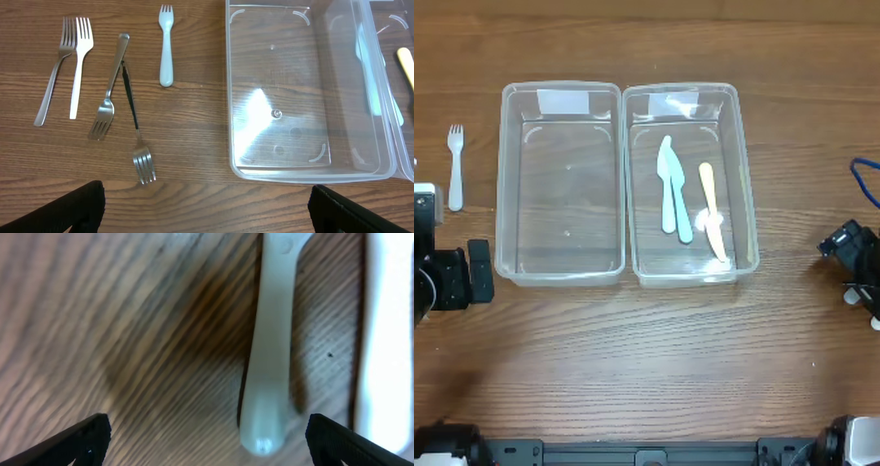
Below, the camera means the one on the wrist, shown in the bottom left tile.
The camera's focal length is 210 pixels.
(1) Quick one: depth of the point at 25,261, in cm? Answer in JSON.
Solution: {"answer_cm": 8.6}
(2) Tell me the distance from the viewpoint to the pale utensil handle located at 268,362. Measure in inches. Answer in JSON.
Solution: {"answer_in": 3.7}
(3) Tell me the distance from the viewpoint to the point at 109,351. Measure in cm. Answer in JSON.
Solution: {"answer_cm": 9.9}
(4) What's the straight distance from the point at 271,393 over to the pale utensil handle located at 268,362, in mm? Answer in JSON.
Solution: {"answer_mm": 16}
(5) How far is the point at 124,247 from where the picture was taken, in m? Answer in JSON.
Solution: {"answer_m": 0.081}
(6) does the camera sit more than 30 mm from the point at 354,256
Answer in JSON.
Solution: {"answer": true}
